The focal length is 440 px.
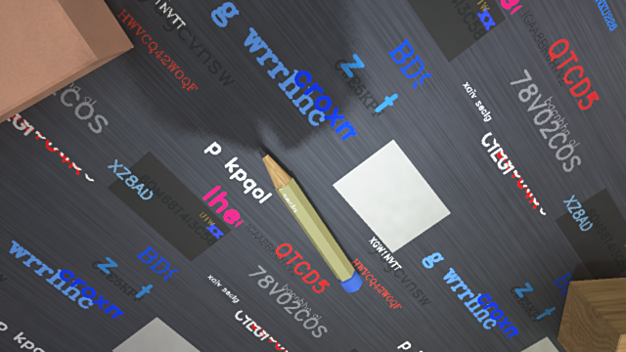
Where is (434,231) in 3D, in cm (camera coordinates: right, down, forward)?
(6.3, 2.9, 22.6)

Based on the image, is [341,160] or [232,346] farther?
[232,346]

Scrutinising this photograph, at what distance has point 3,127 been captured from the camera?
19.5 cm

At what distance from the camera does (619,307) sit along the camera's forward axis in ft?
0.726

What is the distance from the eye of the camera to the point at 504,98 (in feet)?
0.657

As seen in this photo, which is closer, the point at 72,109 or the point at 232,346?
the point at 72,109

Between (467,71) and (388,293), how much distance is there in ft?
0.404

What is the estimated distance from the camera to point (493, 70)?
0.640 feet

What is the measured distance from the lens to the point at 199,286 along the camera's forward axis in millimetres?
233

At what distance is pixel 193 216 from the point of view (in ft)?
0.711

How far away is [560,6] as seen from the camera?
18.6 centimetres

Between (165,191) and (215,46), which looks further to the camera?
(165,191)

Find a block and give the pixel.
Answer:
[595,316]

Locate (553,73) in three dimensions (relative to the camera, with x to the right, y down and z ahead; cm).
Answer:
(10.8, -4.6, 19.7)

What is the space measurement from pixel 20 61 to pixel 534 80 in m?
0.205

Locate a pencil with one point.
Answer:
[312,225]

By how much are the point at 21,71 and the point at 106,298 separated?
132mm

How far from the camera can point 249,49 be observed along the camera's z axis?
0.187 meters
